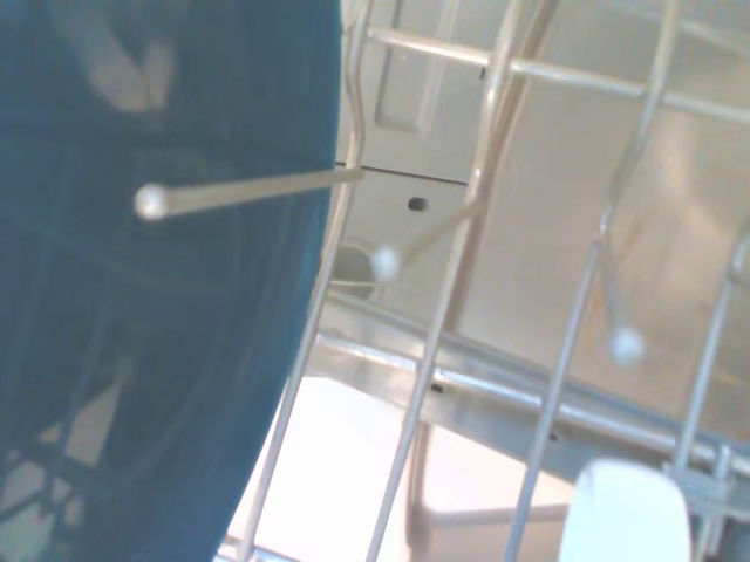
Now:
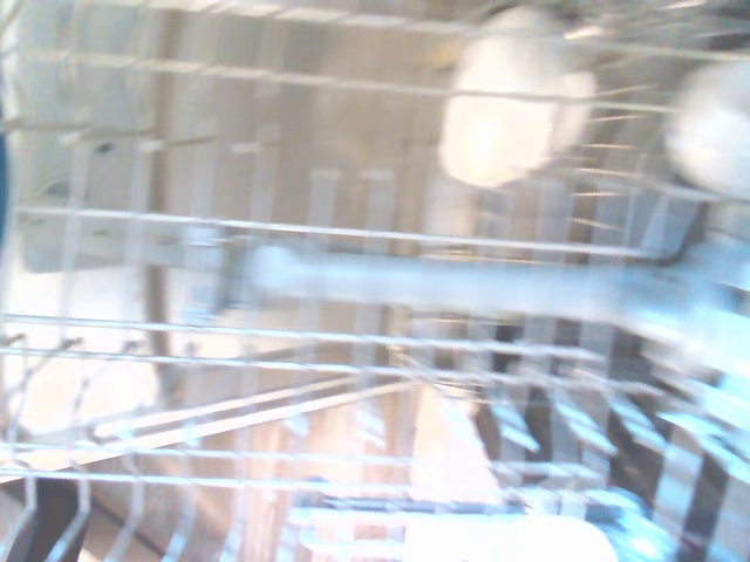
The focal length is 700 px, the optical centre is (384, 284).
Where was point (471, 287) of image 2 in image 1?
out of view
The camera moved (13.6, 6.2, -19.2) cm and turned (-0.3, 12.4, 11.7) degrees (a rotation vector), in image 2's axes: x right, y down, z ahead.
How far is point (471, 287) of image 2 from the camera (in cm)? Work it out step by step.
Same point in image 1: out of view, so can't triangulate
Depth by eye ≈ 39.9 cm
